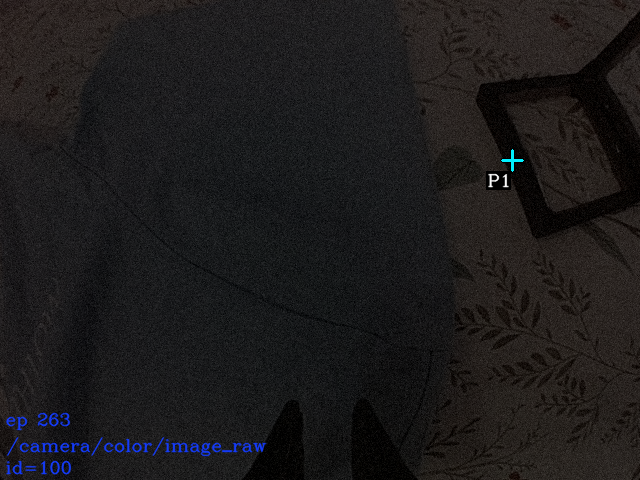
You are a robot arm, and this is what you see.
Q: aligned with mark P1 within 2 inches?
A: No.
